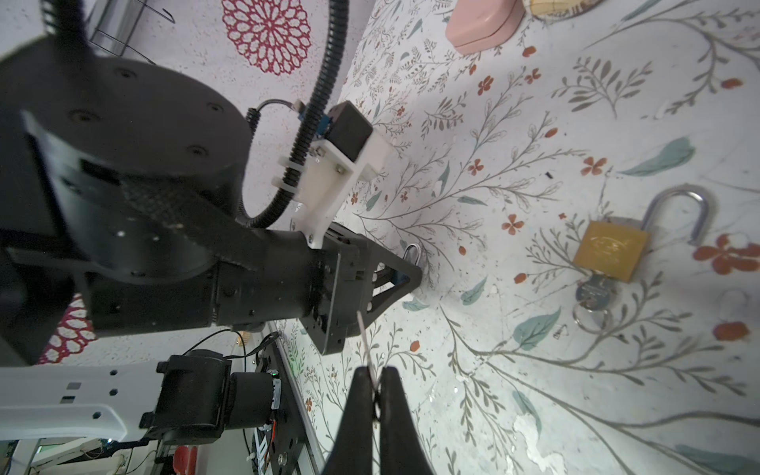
Where does the brass padlock sit laterally compared with the fingertips? No need to be exact. Write numbers in words.
Right: twelve centimetres.
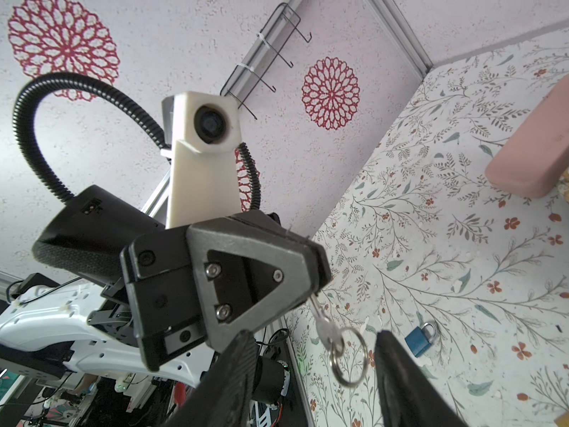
Where does the blue padlock sit laterally compared with the fingertips? No need to be exact. Write numbers in words.
Right: thirteen centimetres.
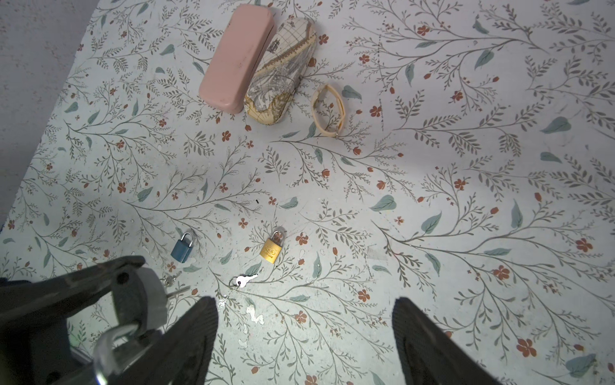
Where does the gold padlock near x=272, y=247 sit laterally compared with the fingertips? No need to be exact. Write numbers in words.
Left: four centimetres.
